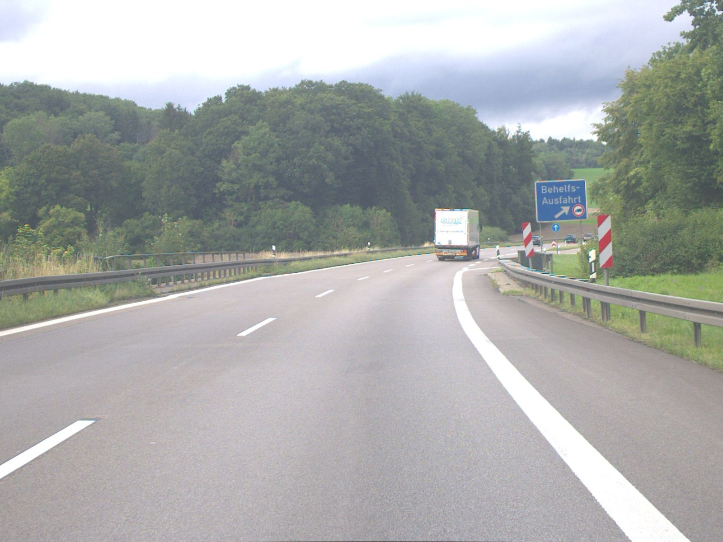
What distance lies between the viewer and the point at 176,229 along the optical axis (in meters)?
68.2

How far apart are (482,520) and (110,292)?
27.3 meters

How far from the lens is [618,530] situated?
27.3ft

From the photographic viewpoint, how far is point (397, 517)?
8668 mm

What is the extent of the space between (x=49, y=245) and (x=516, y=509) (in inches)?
1306

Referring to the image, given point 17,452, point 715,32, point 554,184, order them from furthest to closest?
1. point 554,184
2. point 715,32
3. point 17,452

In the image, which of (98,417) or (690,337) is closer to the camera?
(98,417)

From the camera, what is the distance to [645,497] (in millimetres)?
9396

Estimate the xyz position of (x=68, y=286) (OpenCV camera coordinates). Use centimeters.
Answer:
(-619, 33, 3268)

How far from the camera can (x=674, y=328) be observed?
26.4 meters

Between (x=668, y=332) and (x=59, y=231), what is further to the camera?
(x=59, y=231)

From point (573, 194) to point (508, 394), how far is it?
6110 centimetres

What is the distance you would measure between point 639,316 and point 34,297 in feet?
38.2

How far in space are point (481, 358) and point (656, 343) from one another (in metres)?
4.00

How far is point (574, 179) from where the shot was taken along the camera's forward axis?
7579 cm

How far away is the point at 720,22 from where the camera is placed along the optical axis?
109ft

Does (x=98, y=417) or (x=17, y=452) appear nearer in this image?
(x=17, y=452)

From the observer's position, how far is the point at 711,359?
1920 cm

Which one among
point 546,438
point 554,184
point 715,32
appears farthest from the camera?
point 554,184

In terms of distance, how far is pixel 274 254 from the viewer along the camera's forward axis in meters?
72.9

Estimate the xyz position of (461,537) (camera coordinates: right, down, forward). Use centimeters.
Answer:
(52, 138, 809)

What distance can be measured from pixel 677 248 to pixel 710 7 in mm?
15875

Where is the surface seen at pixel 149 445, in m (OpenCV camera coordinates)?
(-1.55, 1.27, 11.37)
